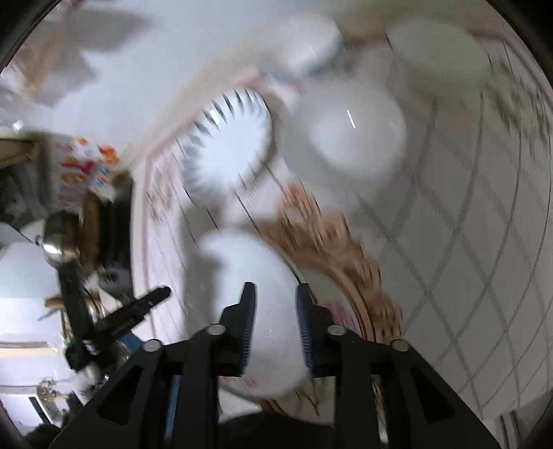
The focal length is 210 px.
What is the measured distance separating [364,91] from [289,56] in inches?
4.33

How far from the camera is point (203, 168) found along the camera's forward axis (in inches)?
13.12

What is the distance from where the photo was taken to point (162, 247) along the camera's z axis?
0.40 meters

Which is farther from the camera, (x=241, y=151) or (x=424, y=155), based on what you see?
(x=241, y=151)

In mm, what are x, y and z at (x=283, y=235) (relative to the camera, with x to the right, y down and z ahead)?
(8, -1, 242)

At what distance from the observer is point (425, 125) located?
15.5 centimetres

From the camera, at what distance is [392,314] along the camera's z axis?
17.2cm

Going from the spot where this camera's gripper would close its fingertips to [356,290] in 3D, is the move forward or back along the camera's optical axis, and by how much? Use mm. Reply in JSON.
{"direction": "forward", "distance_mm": 65}

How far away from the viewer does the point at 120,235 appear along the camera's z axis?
0.53 meters

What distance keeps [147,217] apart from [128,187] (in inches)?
9.39

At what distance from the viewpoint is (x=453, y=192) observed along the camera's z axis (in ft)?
0.47

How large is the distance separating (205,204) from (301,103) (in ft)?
0.68

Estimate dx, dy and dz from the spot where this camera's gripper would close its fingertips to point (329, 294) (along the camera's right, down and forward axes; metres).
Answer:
(0.054, 0.023, 0.080)

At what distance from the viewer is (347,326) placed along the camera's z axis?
19.6 centimetres

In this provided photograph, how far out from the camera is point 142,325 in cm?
48.2

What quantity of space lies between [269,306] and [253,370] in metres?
0.09

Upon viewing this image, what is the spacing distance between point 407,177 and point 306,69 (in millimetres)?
168

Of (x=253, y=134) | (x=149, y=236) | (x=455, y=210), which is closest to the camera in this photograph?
(x=455, y=210)

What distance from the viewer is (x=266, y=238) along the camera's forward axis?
0.834 feet

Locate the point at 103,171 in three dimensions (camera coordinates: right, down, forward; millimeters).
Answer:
(-603, -226, 545)

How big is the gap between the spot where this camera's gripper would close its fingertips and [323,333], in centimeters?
5.4

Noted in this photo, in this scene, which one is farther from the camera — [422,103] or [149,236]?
[149,236]

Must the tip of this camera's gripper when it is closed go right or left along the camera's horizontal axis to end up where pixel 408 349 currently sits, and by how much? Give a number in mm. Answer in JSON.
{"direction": "right", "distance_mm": 48}

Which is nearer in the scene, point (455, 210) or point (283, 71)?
point (455, 210)

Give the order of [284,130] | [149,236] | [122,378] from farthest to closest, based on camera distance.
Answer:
1. [149,236]
2. [284,130]
3. [122,378]

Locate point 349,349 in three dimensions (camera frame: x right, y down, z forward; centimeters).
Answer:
(2.6, 4.0, 6.5)

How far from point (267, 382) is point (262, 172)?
0.839ft
